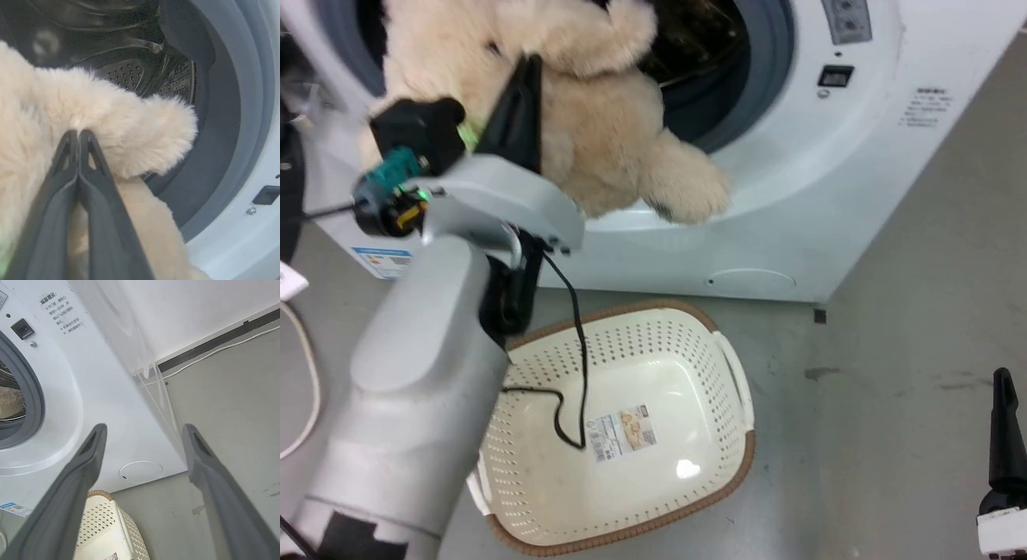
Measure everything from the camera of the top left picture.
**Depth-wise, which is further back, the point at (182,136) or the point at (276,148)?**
The point at (276,148)

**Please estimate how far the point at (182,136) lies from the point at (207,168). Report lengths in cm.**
11.9 centimeters

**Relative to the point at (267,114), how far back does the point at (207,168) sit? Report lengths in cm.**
4.7 centimeters

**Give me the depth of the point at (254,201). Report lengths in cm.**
27.2 centimeters

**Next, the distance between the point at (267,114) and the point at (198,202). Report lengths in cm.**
10.3 centimeters

